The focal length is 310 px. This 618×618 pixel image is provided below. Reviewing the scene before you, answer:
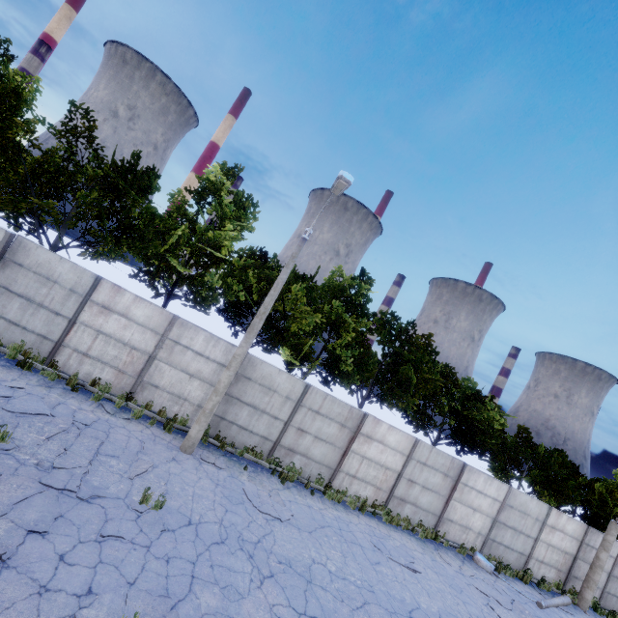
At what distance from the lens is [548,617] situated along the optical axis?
42.4 ft

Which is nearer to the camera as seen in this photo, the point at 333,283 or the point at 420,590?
the point at 420,590

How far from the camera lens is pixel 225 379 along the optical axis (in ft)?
35.2

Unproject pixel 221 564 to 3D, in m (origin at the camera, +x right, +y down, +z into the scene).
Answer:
(-1.98, 5.78, 6.99)

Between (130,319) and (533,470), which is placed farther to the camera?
(533,470)

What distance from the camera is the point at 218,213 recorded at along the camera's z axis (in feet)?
48.3

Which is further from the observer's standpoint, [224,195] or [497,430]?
[497,430]

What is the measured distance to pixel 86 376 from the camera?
11.5m

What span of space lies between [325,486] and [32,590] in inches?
412

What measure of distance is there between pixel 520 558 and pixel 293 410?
14.9 meters

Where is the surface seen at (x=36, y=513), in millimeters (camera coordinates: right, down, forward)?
(-5180, 3878, 5867)

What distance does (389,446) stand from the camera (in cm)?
1427

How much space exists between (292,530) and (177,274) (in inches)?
447

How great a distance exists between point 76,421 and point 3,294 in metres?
5.74

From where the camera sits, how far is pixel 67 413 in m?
9.18

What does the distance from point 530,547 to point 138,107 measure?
96950mm

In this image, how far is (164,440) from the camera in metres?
10.6

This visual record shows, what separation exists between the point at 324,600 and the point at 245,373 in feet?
24.3

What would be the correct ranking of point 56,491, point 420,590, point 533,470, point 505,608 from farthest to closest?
point 533,470 → point 505,608 → point 420,590 → point 56,491

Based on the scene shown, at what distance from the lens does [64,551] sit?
217 inches

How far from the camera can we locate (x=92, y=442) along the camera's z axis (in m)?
8.54

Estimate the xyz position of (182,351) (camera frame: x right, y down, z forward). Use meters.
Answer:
(-4.97, 1.66, 12.20)

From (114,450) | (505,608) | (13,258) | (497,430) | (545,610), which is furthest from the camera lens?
(497,430)
